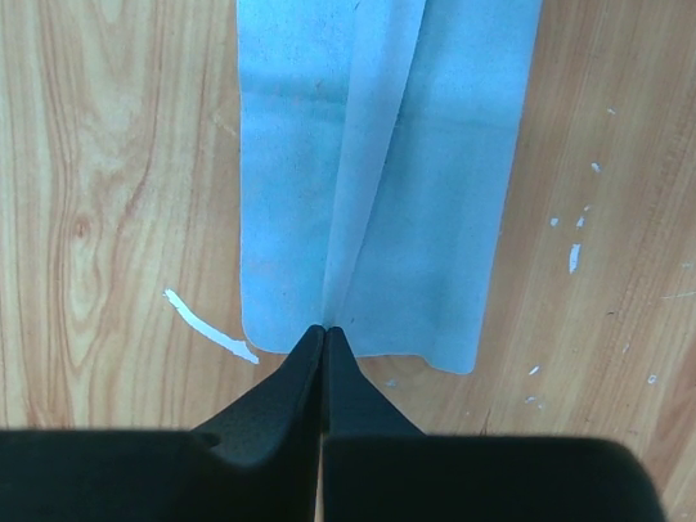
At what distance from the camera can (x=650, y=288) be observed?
0.542 ft

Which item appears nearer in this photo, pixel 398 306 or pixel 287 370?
pixel 287 370

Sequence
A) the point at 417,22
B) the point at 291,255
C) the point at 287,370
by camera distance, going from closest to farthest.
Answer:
the point at 287,370 < the point at 417,22 < the point at 291,255

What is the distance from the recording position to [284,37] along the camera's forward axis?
132mm

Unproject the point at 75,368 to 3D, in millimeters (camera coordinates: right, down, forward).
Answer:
(-80, 32, 161)

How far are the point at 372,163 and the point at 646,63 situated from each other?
0.075m

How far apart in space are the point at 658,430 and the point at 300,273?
0.439 ft

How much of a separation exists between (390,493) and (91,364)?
0.500 feet

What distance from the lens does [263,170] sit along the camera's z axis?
0.143 meters

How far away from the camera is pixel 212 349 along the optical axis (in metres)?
0.162

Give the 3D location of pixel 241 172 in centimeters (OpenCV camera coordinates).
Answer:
(-2.7, -2.3, 14.3)

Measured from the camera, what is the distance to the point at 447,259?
15.5cm

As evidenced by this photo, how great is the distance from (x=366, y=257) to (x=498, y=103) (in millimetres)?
53

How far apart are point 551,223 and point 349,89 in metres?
0.068

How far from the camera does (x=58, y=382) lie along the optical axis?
6.41 inches

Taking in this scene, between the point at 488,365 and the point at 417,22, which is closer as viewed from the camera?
the point at 417,22

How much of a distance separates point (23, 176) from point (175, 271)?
4.5 centimetres

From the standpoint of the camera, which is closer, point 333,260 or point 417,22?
point 417,22

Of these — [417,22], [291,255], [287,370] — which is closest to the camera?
[287,370]

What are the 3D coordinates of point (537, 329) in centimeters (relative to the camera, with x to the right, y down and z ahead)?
(5.7, 2.1, 16.8)

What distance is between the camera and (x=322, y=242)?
15.1 centimetres

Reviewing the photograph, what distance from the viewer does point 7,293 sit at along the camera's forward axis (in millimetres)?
151

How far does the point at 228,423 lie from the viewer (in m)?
0.083
